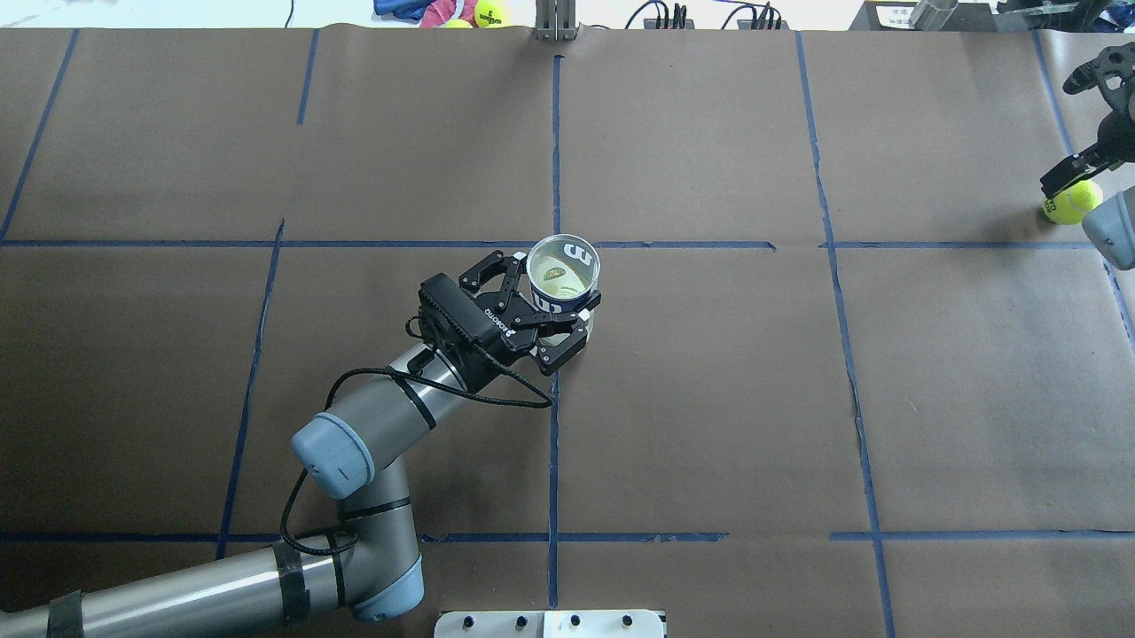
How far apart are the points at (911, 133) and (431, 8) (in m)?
0.870
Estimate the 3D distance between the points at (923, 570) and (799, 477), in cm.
17.4
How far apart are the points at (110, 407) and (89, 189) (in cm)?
35.3
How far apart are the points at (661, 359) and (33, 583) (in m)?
0.806
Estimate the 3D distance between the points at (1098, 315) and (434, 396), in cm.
91.1
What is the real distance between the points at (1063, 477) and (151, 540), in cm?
113.5
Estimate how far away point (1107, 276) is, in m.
0.890
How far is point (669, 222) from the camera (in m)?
0.908
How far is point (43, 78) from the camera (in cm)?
98.5
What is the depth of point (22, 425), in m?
0.794
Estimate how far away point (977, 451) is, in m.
0.797
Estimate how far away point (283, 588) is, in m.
0.573
